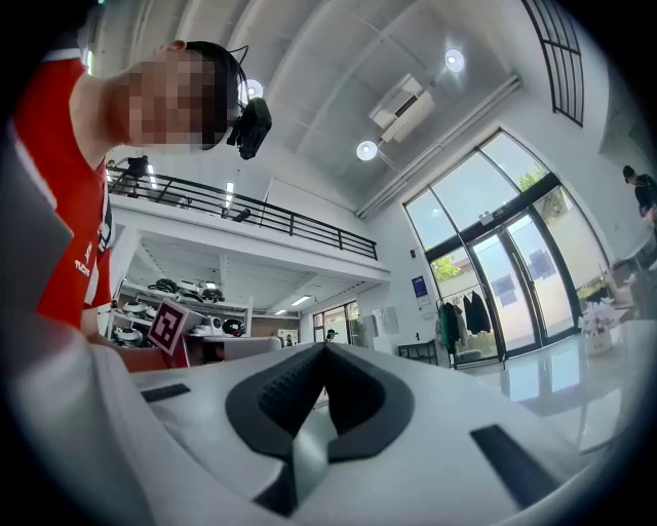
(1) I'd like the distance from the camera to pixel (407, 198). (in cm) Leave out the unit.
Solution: 371.9
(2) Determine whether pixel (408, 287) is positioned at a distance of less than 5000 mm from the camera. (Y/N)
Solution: Y
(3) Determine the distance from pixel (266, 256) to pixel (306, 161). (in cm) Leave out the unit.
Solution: 319.8
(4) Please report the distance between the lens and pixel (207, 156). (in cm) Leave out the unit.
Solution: 348.8
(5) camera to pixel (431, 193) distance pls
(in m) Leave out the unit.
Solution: 3.309
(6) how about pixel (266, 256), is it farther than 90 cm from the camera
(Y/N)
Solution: Y
